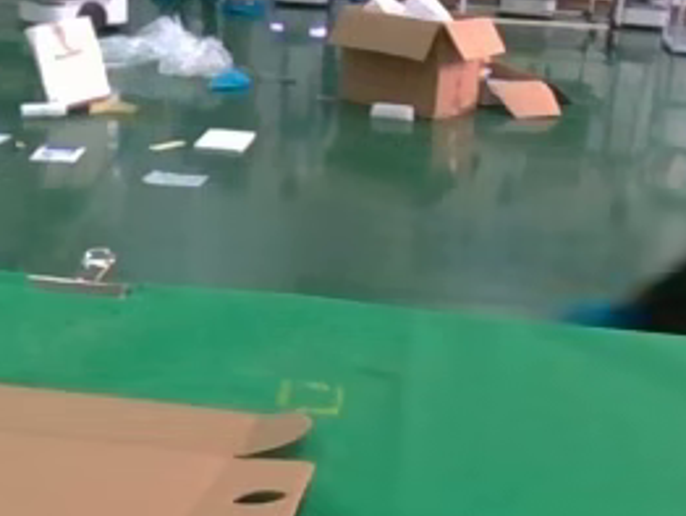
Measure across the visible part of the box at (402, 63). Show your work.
Physical size ≈ 56.9 cm
Edges: (341, 57), (480, 71)
Size in the image = √((480 - 341)² + (71 - 57)²) = 140 px
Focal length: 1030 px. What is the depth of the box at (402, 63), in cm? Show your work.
Depth = focal length × physical size / size in the image = 1030 × 56.9 / 140 = 418.6 cm
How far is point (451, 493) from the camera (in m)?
0.540
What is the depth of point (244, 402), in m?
0.617
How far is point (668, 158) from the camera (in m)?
3.870
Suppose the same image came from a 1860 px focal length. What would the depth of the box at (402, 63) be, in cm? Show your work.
Depth = focal length × physical size / size in the image = 1860 × 56.9 / 140 = 756.0 cm
